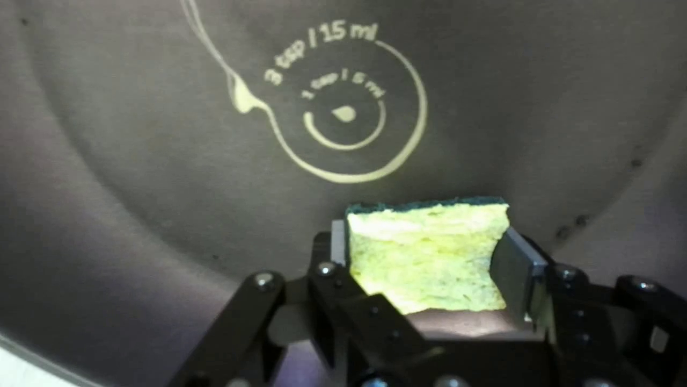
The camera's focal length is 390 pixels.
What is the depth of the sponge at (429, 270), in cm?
16.2
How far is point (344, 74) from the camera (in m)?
0.137
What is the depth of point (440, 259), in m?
0.158
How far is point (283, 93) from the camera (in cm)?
14.3
